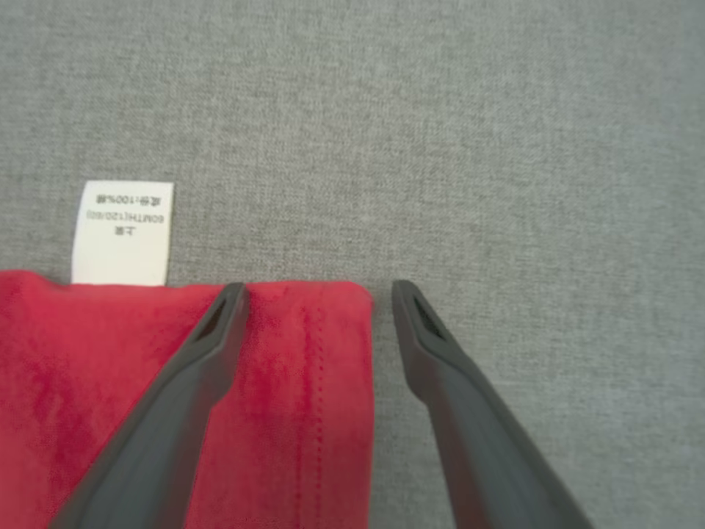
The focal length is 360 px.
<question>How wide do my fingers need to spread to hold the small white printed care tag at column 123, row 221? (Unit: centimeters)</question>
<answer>approximately 2.8 centimetres</answer>
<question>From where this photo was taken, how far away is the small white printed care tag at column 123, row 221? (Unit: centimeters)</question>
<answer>approximately 10.7 centimetres</answer>
